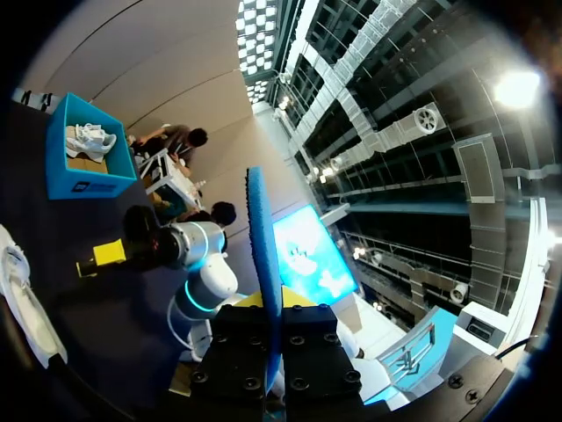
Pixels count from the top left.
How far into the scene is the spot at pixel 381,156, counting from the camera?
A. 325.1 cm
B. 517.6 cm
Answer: B
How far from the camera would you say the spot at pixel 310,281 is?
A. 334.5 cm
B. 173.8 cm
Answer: B
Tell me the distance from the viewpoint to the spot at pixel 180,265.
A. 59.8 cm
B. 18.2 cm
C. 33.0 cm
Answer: C
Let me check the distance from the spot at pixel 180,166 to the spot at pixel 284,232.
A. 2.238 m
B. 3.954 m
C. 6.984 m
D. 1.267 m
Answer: D
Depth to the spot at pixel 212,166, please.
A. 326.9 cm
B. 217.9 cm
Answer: B
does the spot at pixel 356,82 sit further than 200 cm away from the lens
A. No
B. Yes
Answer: B
